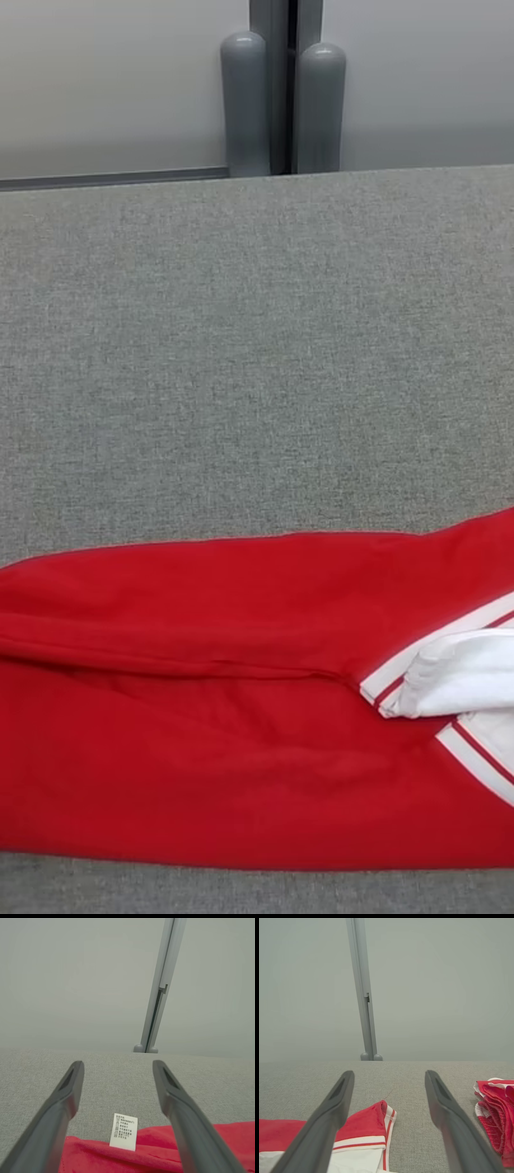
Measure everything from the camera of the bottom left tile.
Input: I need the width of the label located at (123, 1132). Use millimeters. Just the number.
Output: 26
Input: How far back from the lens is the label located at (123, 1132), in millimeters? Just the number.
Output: 176
